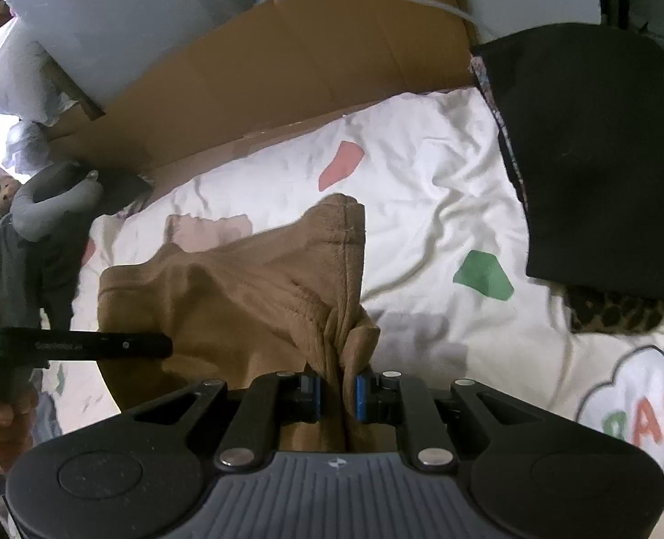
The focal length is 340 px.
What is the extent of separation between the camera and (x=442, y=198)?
30.9cm

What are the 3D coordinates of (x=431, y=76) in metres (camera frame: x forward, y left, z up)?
(0.403, -0.138, 0.272)

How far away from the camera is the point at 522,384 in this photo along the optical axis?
0.678 feet

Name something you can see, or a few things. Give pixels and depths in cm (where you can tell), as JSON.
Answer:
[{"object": "black garment", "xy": [615, 153], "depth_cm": 16.7}, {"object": "grey neck pillow", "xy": [52, 199]}]

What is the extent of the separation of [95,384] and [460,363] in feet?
1.709

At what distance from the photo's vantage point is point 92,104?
1.918ft

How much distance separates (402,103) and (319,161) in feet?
0.438

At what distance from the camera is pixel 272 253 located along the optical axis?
160mm

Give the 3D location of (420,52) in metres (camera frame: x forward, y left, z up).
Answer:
(0.373, -0.115, 0.292)

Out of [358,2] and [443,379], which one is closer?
[443,379]

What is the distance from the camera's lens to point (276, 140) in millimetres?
532

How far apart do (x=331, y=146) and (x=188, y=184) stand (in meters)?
0.280

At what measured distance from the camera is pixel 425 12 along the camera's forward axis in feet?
1.028

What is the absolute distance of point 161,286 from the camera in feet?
0.665

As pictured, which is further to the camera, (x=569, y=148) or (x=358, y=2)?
(x=358, y=2)

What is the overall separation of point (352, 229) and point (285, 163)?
0.364m

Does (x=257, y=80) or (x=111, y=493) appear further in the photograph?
(x=257, y=80)

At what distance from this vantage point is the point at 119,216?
62.7 centimetres
